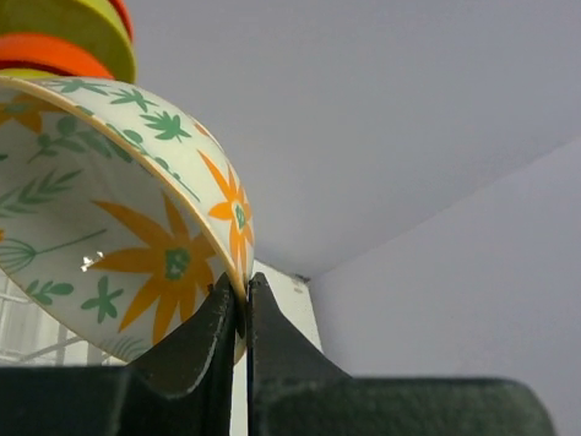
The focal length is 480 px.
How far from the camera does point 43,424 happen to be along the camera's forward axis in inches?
1.32

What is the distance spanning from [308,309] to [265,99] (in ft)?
1.709

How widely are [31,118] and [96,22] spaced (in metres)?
0.166

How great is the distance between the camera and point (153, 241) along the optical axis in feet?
0.652

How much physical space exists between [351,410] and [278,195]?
831mm

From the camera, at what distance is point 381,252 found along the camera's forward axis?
1063mm

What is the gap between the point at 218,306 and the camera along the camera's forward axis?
0.115 m

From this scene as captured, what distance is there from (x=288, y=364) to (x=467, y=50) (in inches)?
27.75

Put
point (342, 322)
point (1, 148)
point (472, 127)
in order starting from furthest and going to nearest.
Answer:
point (342, 322) → point (472, 127) → point (1, 148)

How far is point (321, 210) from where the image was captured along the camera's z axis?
3.039ft

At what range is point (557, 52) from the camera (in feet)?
2.360

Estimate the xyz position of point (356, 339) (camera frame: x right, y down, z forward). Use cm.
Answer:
(13.8, 25.8, 101.3)

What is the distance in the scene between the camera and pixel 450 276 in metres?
0.952

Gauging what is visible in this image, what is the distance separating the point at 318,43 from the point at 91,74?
0.418m

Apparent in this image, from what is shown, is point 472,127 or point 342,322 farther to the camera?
point 342,322

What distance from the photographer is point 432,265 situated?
3.230 ft

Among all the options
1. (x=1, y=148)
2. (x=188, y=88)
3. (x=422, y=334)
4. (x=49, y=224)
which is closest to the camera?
(x=1, y=148)

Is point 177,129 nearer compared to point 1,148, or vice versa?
point 177,129

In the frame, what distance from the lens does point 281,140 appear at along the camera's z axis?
2.474 ft

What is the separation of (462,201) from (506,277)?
183 mm

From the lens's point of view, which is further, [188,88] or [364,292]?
[364,292]

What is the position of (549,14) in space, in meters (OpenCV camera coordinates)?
(0.349, -0.275, 0.661)

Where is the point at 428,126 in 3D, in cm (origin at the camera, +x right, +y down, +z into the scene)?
(22.5, -14.9, 79.5)
